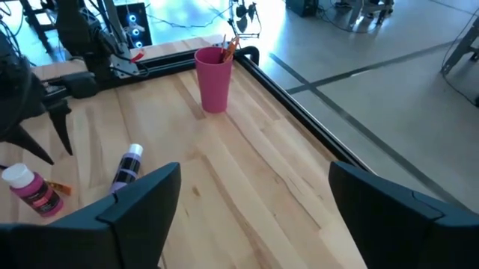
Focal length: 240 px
lateral offset of the pink bottle at (28, 186) from the gripper fingers? Roughly is fine. -> In the left-right direction, the pink bottle at (28, 186) is displaced from the claw by 294 mm to the left.
Estimate the gripper-frame move that brings the fingertips to the pink cup. Roughly is fine. -> The TCP reaches the pink cup after a tool-frame translation of 60 mm to the left, 1 mm up and 392 mm forward.
What distance along the pointing axis separates the jaws from the pink bottle at (28, 186)? Roughly is fine. -> In the gripper's forward direction, the gap from the tips to the pink bottle at (28, 186) measures 182 mm.
